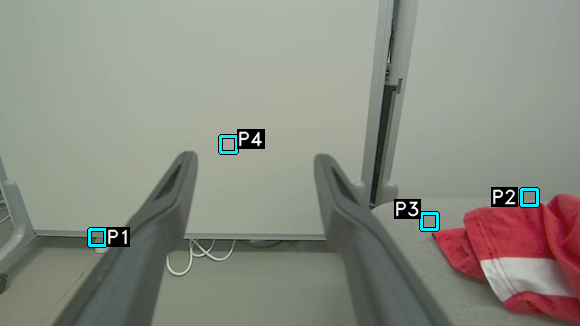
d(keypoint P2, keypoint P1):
48.3 in
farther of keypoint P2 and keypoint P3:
keypoint P2
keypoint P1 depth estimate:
34.3 in
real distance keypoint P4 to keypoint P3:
18.4 in
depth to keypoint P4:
28.6 in
